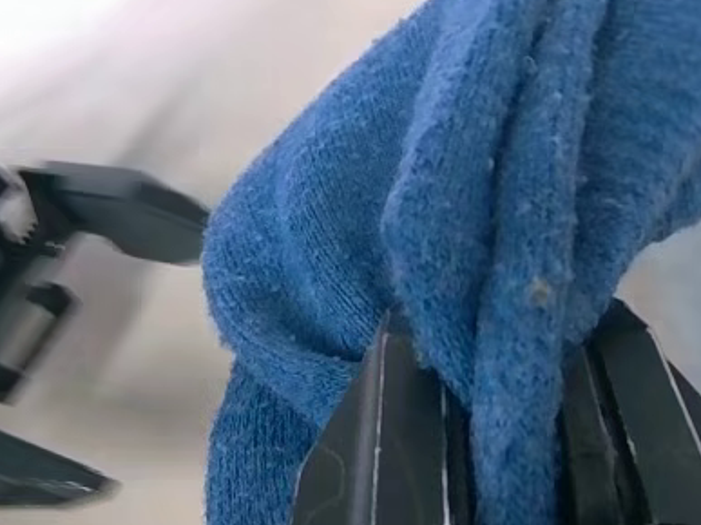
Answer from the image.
### Check if the spot at (109,4) is closer to camera than the spot at (432,399).
Nope.

### How far back from the lens is the spot at (460,145)? No need to be exact.
7 centimeters.

### Camera-to-spot at (232,216) range? No need to be exact.
12 centimeters.

### What depth would a depth sensor at the camera report for the spot at (230,227)? No need to be exact.
11 centimeters.

### Find the depth of the spot at (176,257). No need to be exact.
20 centimeters.

### From the spot at (432,399), how far is the spot at (230,227)? No need to be exact.
6 centimeters.

### How far does the camera sit from the spot at (234,290)? No need to be exact.
11 centimeters.

